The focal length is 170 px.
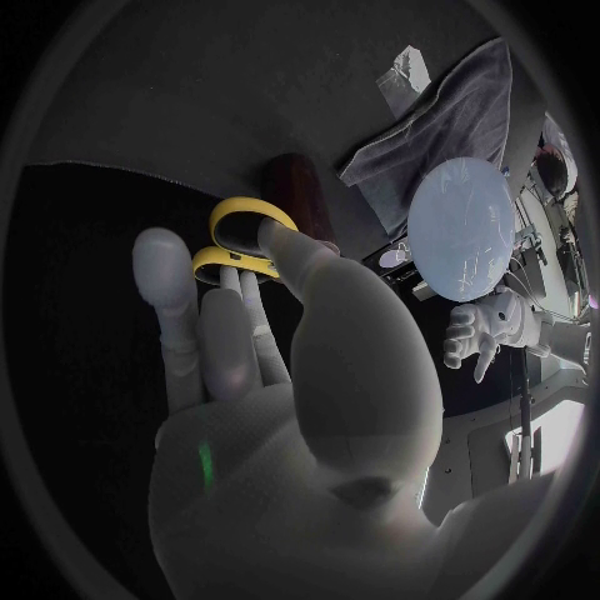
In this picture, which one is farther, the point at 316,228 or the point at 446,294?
the point at 446,294

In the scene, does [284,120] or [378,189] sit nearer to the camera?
[284,120]

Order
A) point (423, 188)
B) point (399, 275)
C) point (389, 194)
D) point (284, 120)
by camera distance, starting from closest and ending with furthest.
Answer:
point (284, 120) < point (423, 188) < point (389, 194) < point (399, 275)

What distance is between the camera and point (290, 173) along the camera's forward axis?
16.8cm

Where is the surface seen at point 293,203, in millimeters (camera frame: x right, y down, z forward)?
(-3, -76, 158)

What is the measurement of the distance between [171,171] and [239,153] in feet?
0.288

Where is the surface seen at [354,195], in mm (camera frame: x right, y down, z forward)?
(99, -140, 256)

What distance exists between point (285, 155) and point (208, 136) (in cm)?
9.3

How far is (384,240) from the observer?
1.293ft

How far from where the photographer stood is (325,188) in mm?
235

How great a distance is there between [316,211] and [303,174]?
4.5cm

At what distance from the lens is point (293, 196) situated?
160 mm

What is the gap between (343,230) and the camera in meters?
0.338

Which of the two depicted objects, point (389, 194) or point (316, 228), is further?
point (389, 194)

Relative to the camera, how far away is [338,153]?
7.29 inches

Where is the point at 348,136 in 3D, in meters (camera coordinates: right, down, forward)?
(0.064, -0.160, 0.165)

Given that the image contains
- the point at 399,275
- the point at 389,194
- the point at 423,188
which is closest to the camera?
the point at 423,188

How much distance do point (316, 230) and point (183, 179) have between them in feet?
0.584

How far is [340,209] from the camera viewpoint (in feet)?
0.924

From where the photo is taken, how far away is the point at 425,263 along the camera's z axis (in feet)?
0.674

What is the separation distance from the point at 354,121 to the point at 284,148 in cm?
8.8

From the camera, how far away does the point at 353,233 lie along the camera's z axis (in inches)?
13.90

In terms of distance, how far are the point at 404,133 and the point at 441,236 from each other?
11.8cm
